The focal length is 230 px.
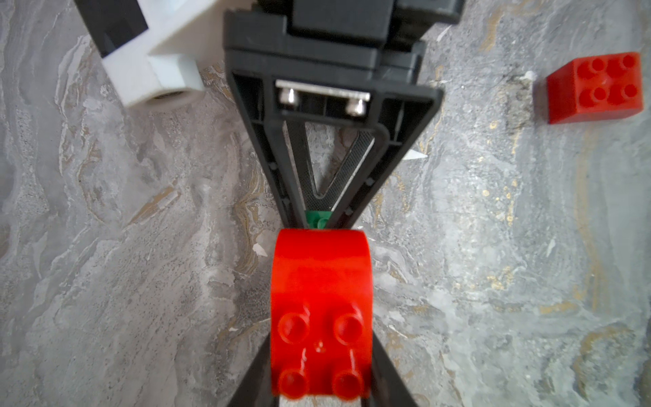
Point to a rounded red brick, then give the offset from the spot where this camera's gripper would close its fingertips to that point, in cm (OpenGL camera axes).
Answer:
[319,299], offset (0.0, 2.4, 2.5)

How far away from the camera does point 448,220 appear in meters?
0.16

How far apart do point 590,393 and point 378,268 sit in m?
0.16

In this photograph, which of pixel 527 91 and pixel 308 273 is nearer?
pixel 308 273

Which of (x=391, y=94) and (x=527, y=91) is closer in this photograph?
(x=391, y=94)

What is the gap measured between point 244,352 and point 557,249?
23.5 centimetres

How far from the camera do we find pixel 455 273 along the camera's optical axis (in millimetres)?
162

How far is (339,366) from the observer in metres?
0.07

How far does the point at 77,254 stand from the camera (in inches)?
7.51

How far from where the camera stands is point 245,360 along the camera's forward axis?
0.577ft

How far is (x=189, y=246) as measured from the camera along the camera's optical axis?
18.1 centimetres

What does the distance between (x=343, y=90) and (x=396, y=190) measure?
0.375ft

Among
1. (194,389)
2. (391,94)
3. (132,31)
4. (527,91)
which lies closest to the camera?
(391,94)

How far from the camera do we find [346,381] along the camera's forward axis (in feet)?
0.23

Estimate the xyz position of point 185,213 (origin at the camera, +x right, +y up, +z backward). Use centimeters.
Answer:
(-10.6, -0.4, -18.2)

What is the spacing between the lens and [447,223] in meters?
0.16

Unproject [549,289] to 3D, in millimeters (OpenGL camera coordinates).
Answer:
(158, -52, -156)

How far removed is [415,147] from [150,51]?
0.16 m
